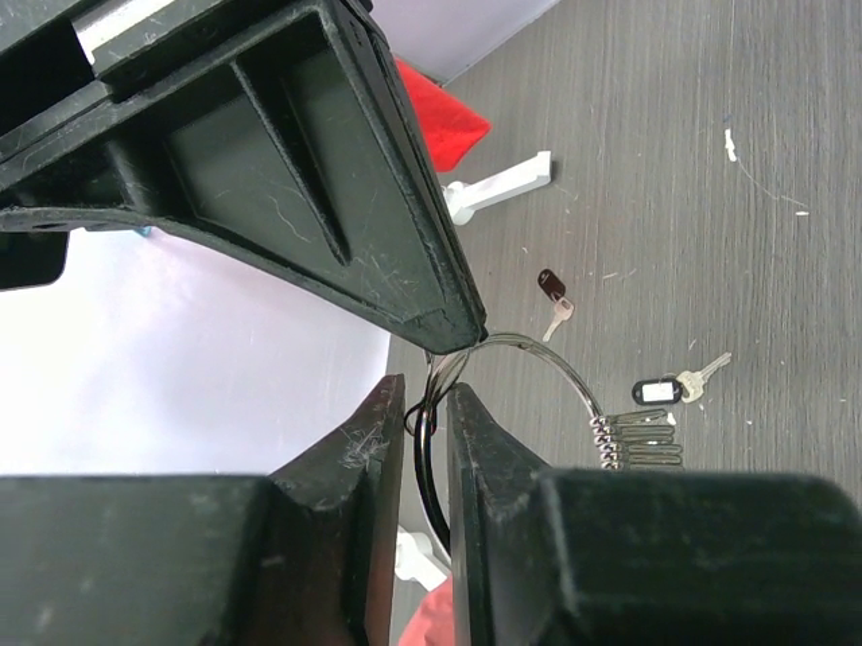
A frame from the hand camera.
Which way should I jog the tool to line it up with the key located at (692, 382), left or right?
Right
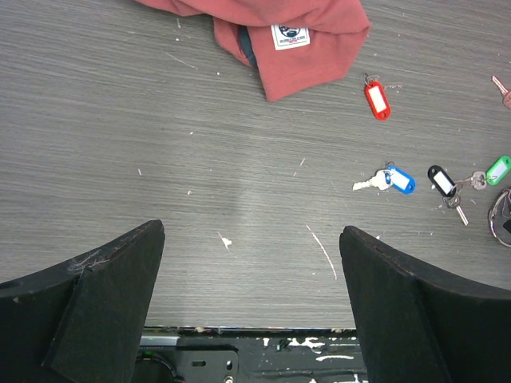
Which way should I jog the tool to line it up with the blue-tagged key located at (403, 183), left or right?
Right
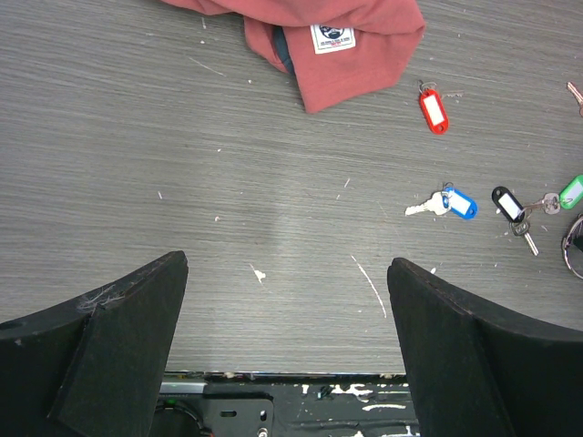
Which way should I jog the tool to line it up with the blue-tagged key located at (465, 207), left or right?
Right
